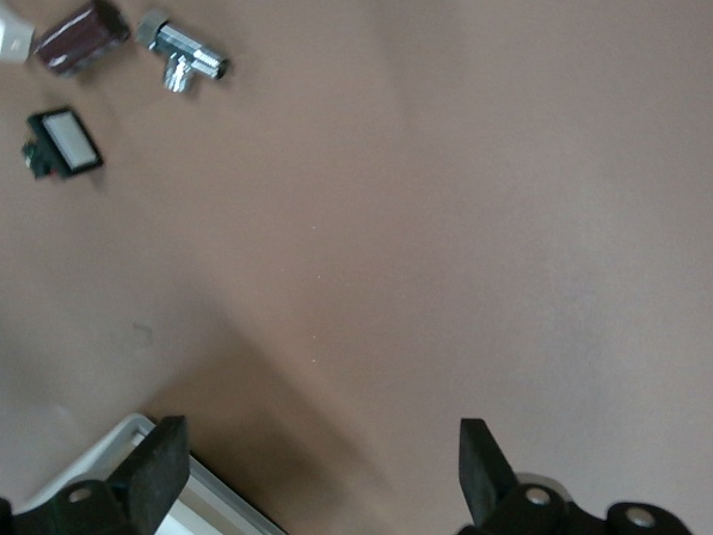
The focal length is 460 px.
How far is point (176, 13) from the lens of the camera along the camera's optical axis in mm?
309

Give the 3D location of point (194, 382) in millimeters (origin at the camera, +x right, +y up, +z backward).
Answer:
(-162, -115, -460)

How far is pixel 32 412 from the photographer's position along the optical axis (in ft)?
1.78

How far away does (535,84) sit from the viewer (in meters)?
0.28

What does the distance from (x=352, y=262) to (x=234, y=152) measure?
0.12m

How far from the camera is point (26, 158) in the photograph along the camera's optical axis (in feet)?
1.20

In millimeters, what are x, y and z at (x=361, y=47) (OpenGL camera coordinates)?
(3, 139, -292)

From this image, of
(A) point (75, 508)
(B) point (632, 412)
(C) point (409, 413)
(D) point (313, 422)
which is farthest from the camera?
(D) point (313, 422)

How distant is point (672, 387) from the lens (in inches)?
13.53

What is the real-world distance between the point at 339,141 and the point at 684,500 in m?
0.41

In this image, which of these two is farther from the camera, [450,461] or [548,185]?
[450,461]

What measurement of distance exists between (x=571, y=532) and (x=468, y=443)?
4.0 centimetres

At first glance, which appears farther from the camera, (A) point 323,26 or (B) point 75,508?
(A) point 323,26

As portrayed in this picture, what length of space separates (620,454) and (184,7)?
47.3cm

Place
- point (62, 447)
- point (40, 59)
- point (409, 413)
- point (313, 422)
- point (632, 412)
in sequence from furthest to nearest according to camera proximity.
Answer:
point (62, 447)
point (313, 422)
point (409, 413)
point (632, 412)
point (40, 59)

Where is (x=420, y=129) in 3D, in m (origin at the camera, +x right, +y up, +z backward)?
(0.042, 0.091, -0.305)

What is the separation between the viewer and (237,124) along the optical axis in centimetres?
33.2

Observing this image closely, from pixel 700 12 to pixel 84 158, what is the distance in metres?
0.41

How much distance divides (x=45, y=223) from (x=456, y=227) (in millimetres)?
364

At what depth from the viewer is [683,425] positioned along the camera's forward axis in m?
0.35

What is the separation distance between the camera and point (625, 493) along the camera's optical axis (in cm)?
39.8

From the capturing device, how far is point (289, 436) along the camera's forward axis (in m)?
0.46

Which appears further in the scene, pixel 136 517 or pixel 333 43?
pixel 333 43
